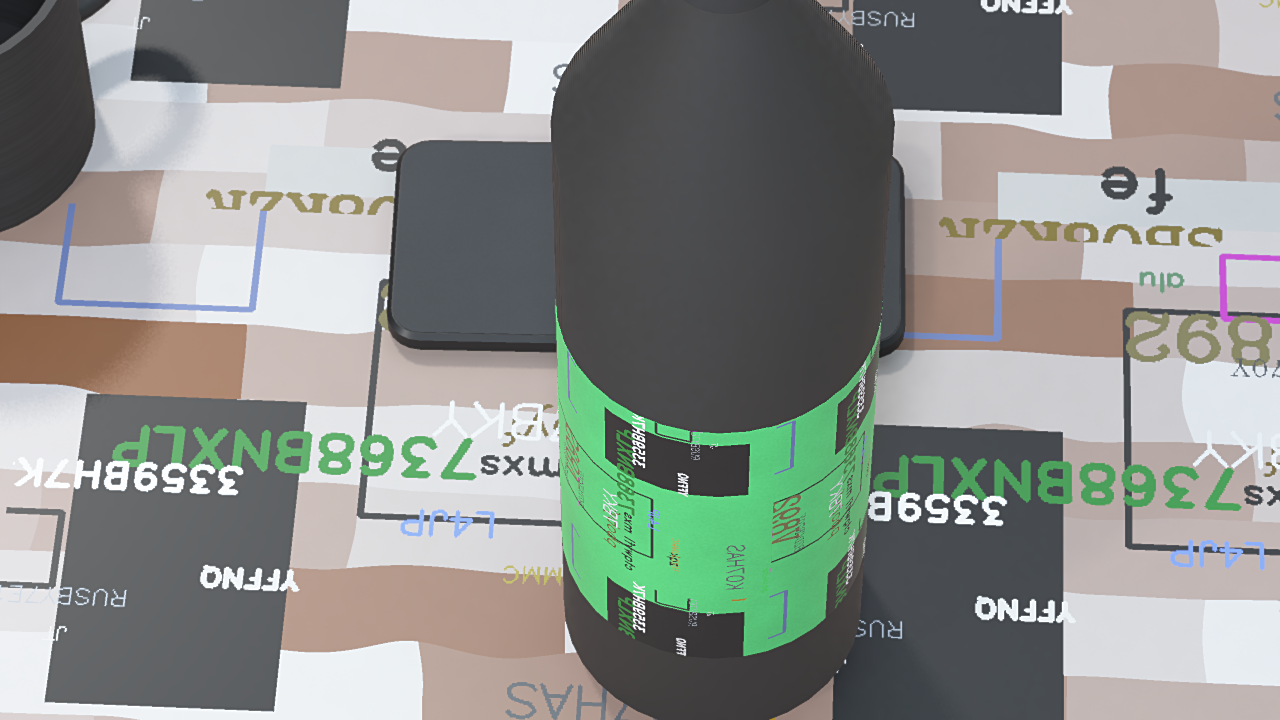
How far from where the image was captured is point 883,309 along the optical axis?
1453mm

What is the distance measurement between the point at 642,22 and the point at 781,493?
0.540 ft

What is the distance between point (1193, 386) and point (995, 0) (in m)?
0.16

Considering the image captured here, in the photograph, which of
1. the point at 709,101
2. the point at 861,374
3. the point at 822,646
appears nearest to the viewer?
the point at 709,101

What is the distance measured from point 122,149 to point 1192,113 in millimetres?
339

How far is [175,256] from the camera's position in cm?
147.5

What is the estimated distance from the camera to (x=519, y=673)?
139.0 cm

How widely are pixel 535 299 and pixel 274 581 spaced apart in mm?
123

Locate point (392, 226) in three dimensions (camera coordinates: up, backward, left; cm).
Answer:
(4.1, -147.3, 7.7)

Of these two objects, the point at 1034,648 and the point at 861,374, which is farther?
the point at 1034,648

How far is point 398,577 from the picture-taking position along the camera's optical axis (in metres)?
1.41

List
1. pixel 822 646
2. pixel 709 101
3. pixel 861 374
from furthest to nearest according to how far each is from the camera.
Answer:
pixel 822 646, pixel 861 374, pixel 709 101

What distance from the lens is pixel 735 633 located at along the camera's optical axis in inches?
52.57

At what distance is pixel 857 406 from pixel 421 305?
219mm

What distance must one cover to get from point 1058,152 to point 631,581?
0.25 m

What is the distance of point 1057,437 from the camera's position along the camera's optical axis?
143.6 centimetres

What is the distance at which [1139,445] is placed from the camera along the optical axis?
143.5cm

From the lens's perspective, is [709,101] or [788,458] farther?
[788,458]

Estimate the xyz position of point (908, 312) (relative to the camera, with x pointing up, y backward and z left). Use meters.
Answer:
(0.015, -1.463, -0.083)

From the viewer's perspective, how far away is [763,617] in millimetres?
1332

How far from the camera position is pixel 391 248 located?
1468mm

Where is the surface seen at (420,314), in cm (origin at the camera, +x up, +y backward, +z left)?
(1.4, -145.3, 6.7)

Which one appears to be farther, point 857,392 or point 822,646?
point 822,646
